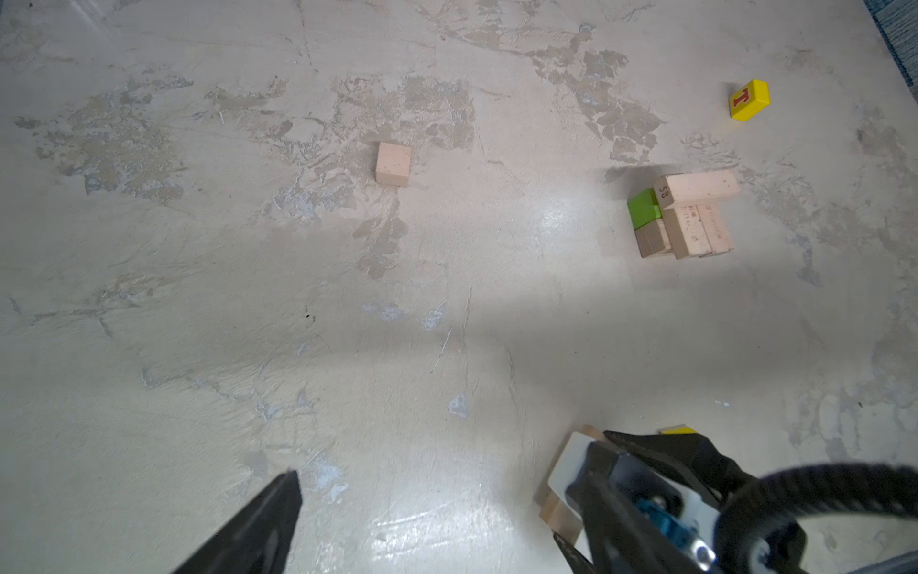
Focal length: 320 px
[request] Which side of the tan block at pixel (393, 160), left or right in the camera view, faces away from the green brick at pixel (642, 204)?
[reply] left
[request] Starting at the green brick at pixel (642, 204) and applying the offset to the tan block at pixel (393, 160) twice, on which side of the tan block at pixel (393, 160) do you land, right or left?
[reply] left
